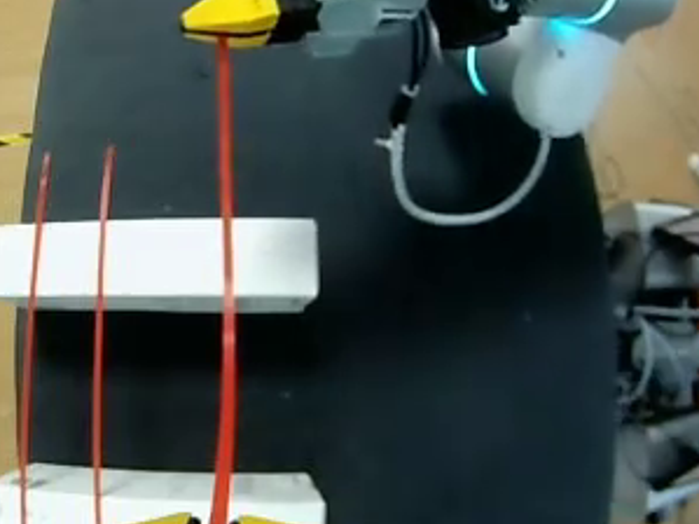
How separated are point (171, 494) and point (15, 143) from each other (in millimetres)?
1311

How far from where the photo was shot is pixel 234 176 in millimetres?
502

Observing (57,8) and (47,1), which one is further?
(47,1)

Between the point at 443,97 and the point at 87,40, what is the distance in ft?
1.436

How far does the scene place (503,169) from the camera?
0.569m

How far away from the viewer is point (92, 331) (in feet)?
1.434

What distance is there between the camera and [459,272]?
0.529 metres

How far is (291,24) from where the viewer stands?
0.232 metres

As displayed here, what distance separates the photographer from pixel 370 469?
0.465 metres

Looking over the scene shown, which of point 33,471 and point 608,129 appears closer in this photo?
point 33,471

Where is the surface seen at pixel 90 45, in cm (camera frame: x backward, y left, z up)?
(-50.5, 29.8, 27.6)

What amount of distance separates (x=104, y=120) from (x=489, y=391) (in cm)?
51.5

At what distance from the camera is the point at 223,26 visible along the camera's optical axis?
223mm

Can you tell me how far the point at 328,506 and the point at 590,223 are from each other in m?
0.455

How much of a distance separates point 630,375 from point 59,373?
4.463 feet

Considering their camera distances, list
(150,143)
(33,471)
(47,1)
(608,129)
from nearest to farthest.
(33,471)
(150,143)
(47,1)
(608,129)

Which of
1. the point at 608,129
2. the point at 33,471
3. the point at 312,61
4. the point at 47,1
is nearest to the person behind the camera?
the point at 33,471

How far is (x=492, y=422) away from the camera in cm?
50.2

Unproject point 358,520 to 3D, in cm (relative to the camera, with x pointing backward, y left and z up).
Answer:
(-45.2, -2.1, -25.6)

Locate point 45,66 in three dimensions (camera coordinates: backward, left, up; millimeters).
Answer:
(-488, 352, 252)

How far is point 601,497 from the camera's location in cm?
51.2

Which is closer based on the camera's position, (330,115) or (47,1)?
(330,115)

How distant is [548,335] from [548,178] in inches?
7.42
